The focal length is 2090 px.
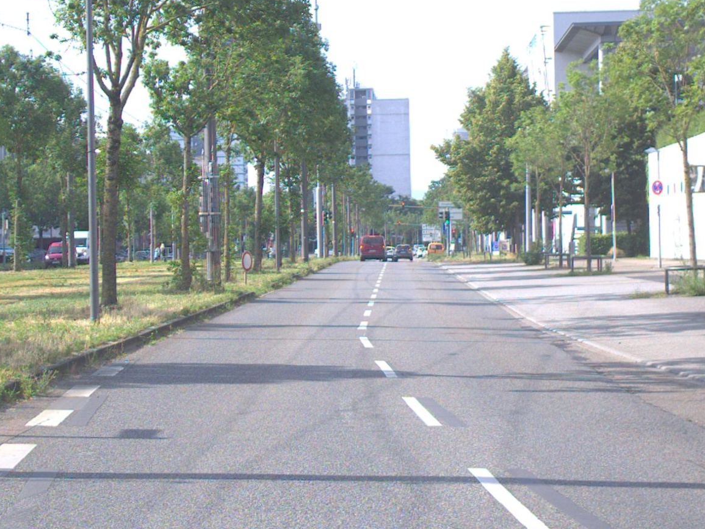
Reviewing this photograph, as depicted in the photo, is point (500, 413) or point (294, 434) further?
point (500, 413)

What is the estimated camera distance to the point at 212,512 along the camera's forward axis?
1207cm

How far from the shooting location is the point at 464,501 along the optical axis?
12.6 m

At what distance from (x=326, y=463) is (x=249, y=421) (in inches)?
135

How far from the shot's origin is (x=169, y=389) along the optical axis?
71.9ft

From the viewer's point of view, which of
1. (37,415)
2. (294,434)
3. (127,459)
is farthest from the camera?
(37,415)

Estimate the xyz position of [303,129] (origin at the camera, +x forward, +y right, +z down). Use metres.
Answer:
(71.68, -1.67, -4.60)

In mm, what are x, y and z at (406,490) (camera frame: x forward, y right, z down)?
(13196, 337, 1416)

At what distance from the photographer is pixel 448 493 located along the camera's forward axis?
13.0 metres

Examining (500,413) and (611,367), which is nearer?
(500,413)

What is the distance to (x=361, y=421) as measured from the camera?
18.1 meters

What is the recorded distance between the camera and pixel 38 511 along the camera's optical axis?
474 inches

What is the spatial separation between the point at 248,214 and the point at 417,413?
4296cm

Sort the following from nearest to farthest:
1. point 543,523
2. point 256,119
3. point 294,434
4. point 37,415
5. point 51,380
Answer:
1. point 543,523
2. point 294,434
3. point 37,415
4. point 51,380
5. point 256,119

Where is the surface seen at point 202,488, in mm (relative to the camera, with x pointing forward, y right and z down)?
(13155, -944, 1403)

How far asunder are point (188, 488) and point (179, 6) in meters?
22.8

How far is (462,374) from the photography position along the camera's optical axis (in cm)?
2488

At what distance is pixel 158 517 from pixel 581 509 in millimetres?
2481

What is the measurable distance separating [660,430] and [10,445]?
5.51 m

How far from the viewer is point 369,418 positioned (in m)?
18.5

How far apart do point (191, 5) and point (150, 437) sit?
18584mm

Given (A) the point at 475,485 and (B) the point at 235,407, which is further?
(B) the point at 235,407

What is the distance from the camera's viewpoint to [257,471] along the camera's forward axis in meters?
14.2
